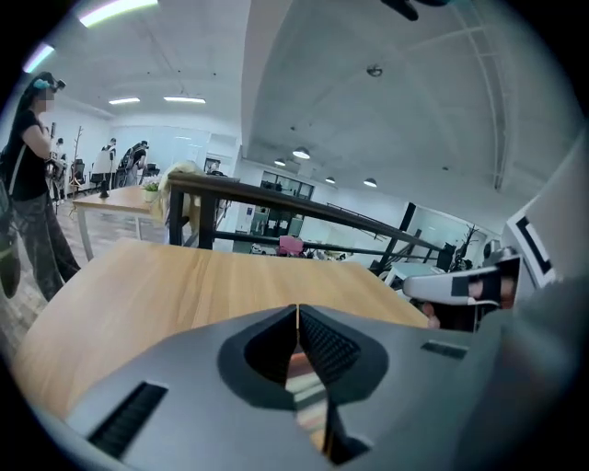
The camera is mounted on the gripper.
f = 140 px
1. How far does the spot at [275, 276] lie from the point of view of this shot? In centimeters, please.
The camera is 45.5 cm from the spot at [275, 276].
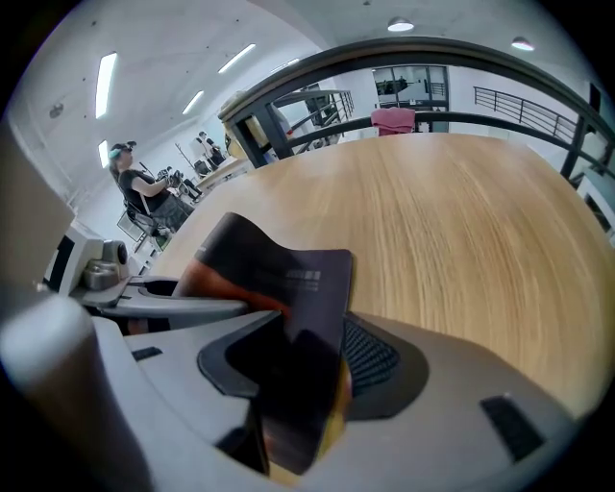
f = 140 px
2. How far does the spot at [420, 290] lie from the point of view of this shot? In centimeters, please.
The camera is 9.6 cm from the spot at [420, 290].
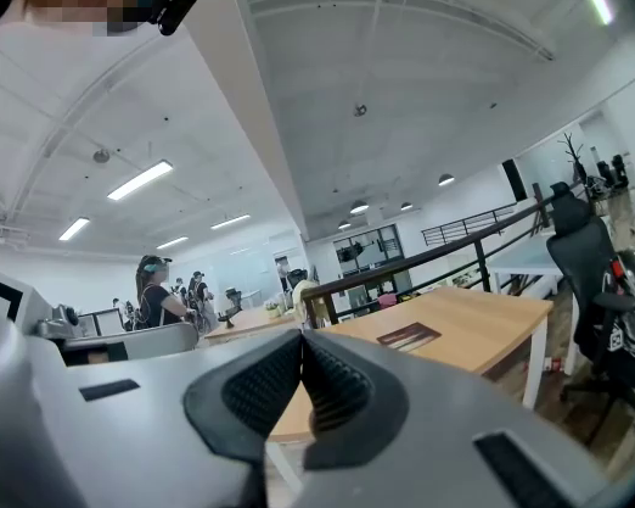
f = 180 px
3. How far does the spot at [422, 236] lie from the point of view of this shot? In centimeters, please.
The camera is 675.9 cm from the spot at [422, 236].
